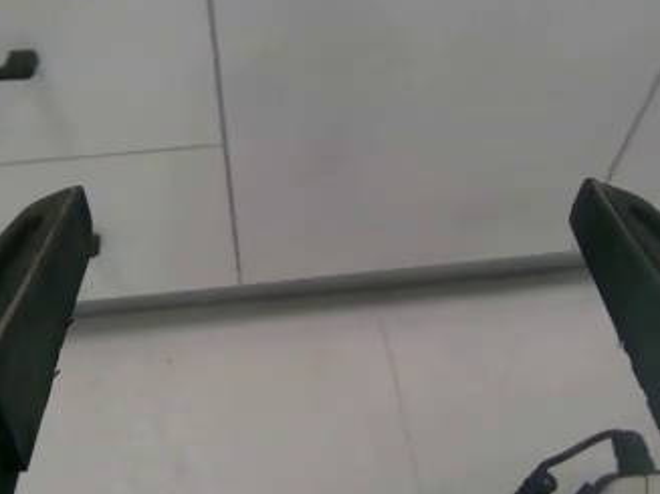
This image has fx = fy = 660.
[request] Give a pixel on any drawers, and its distance along the optical axis in m. (Use NOT_FOUND if it's out of view.)
[reply] (7, 7), 0.413 m
